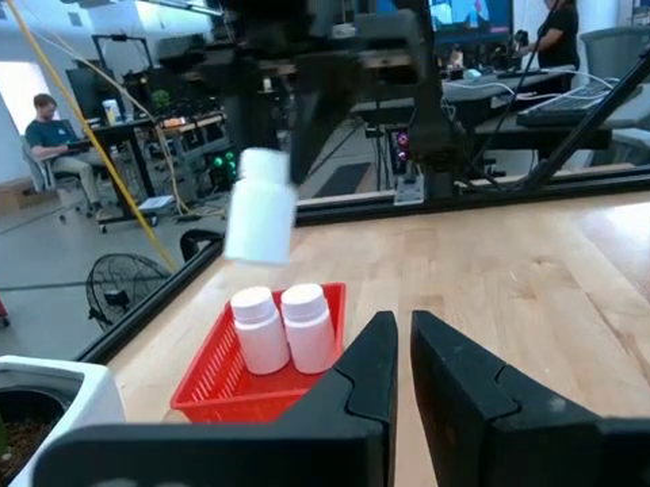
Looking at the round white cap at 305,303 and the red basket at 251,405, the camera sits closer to the red basket.
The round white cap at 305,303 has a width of 1.4in.
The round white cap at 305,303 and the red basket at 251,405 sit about 3.9in from each other.
